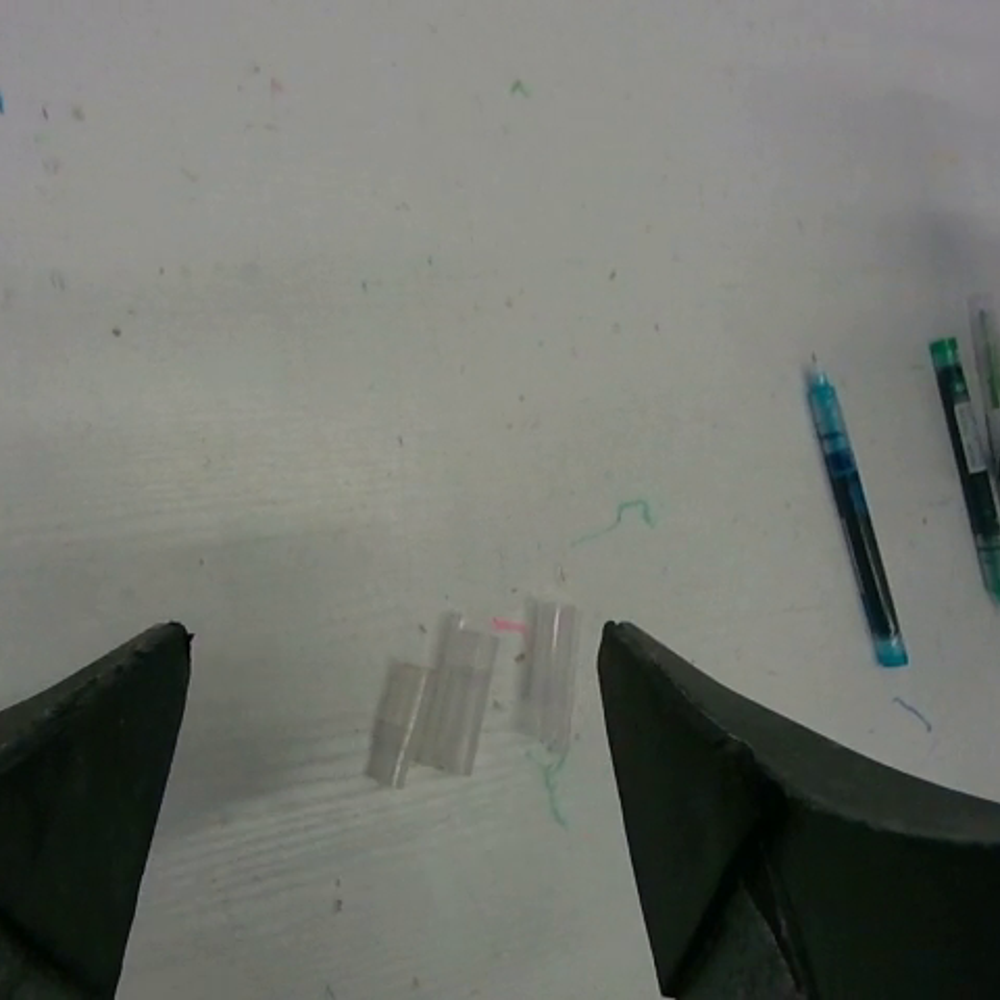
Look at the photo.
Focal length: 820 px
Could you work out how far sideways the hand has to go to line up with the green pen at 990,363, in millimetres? right by 257 mm
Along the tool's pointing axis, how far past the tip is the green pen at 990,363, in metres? ~0.211 m
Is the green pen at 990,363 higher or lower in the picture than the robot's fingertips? higher
